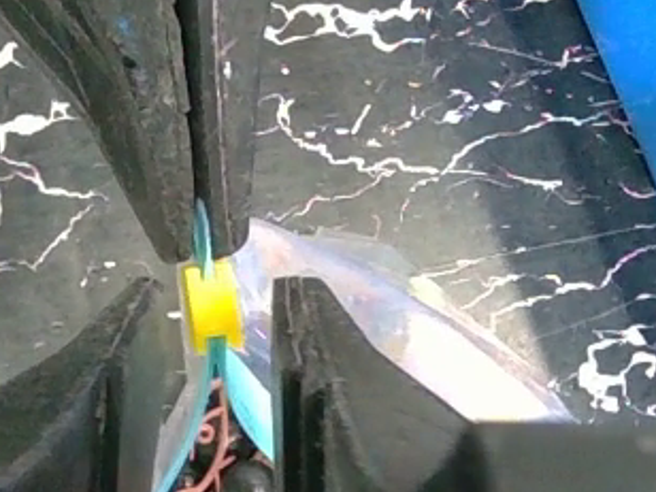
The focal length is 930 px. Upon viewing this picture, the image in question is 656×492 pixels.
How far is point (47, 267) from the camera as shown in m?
0.38

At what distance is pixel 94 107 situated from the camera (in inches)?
5.74

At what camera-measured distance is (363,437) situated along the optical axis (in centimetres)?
8.2

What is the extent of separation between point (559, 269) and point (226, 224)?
0.31 metres

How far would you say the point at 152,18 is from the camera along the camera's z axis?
0.12 m

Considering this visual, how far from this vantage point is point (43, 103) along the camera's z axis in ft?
1.28

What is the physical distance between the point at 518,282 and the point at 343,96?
0.12 m

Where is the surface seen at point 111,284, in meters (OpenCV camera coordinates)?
(-0.091, 0.016, 0.383)

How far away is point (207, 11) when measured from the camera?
0.12 m

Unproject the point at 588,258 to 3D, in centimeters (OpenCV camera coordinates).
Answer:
(12.0, 0.5, 43.7)

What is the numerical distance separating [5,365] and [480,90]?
9.73 inches

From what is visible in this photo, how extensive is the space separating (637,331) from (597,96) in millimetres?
114

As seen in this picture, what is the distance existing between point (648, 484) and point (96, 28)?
103mm

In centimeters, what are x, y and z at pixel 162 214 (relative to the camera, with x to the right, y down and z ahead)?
(-2.6, -0.5, 14.3)

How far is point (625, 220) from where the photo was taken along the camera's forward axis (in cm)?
44.6

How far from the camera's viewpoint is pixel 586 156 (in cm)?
44.8

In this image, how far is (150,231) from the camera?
5.96 inches
